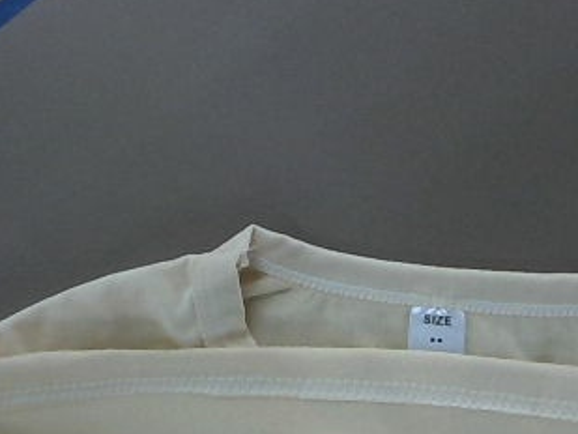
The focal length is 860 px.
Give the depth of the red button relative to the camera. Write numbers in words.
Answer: Can't see any red button.
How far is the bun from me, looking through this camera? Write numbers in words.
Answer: No bun in this image.
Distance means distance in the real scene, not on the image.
So how far is point column 440, row 332 from point column 28, row 223? Write numbers in words.
Answer: One hundred sixty-six millimetres.
Depth reading at the collar at column 470, row 292? Write numbers in words.
Answer: Three hundred twenty-four millimetres.
please estimate depth for point column 77, row 390
Write numbers in words.
Answer: Three hundred twenty-nine millimetres.
How far is point column 260, row 94 located from the white neck tag at column 434, row 330? Write numbers in words.
Answer: One hundred twelve millimetres.
